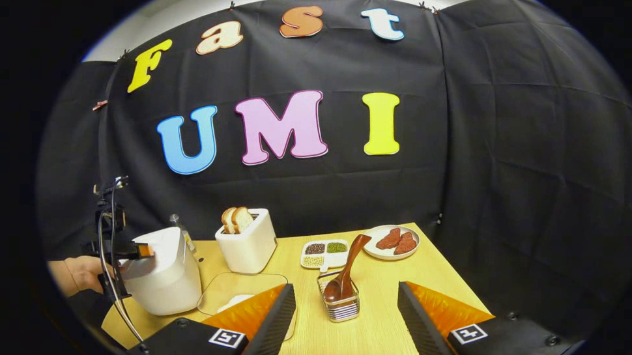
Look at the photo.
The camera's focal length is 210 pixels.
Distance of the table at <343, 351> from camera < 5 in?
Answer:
No.
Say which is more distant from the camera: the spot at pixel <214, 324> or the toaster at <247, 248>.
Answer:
The toaster at <247, 248>.
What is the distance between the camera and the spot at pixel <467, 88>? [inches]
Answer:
25.5 in.
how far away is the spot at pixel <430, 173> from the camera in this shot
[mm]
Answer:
855 mm.
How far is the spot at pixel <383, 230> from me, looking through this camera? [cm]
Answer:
71.5 cm.
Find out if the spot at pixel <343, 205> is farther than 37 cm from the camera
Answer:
Yes.
